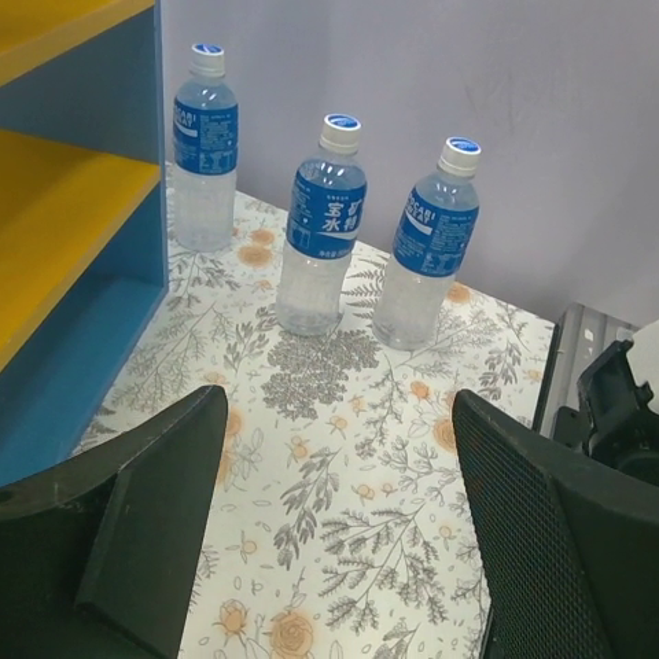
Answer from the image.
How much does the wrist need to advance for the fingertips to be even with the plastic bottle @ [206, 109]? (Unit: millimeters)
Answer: 402 millimeters.
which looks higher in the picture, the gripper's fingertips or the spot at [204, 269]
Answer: The spot at [204, 269].
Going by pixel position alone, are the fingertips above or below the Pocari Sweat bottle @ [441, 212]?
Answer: Below.
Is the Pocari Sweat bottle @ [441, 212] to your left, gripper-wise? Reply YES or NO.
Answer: NO.
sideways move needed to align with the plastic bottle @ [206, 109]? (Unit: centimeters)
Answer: 12.7 centimeters left.
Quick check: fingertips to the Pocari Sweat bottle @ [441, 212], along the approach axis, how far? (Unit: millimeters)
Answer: 285 millimeters.
